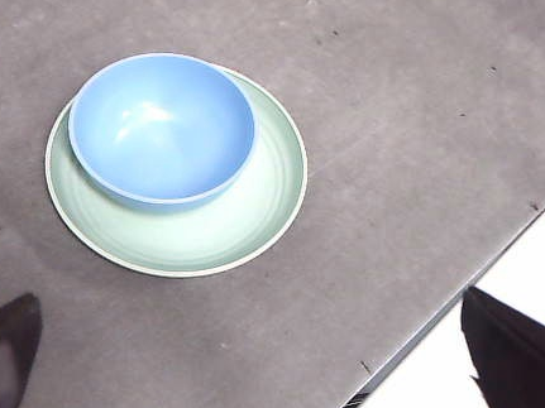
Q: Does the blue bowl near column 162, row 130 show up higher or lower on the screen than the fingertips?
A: higher
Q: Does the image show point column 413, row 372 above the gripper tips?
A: no
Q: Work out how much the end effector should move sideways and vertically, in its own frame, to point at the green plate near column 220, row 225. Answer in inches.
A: 1.0 left; 4.9 down
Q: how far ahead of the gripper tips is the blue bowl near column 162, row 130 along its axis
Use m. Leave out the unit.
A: 0.359
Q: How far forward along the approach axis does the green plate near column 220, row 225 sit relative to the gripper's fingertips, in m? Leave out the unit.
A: 0.291
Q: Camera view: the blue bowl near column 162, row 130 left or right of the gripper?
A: left
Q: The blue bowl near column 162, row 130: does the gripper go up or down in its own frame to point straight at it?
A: down
